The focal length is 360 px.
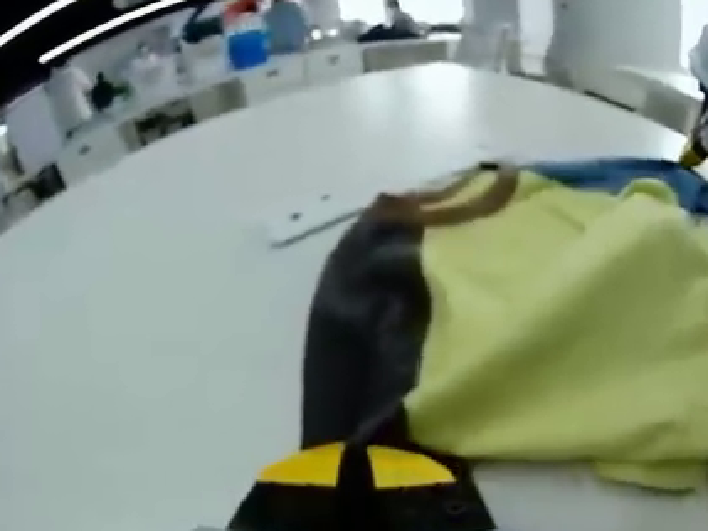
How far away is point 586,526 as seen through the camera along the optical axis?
88mm

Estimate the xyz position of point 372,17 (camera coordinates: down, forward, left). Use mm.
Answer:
(-3910, 4633, -292)

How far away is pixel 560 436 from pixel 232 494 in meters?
0.14

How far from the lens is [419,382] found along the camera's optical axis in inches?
5.00

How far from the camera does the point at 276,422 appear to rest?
5.90 inches

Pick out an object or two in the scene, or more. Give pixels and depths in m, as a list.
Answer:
- garment [591,336]: 0.125 m
- white bench [103,336]: 0.210 m

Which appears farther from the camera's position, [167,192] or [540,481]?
[167,192]

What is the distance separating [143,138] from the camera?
3.47 meters

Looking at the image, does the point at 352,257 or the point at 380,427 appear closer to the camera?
the point at 380,427

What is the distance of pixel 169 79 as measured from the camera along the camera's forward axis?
160.7 cm

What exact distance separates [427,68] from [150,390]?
3.194 feet

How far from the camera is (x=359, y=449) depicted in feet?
0.37

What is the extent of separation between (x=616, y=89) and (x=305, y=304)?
4.67m

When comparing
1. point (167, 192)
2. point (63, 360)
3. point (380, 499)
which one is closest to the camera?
point (380, 499)

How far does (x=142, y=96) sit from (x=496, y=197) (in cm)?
203.5

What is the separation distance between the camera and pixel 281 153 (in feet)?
1.38

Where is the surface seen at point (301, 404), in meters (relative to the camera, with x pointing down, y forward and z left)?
(0.064, 0.156, 0.024)

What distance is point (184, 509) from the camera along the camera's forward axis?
11.6 centimetres
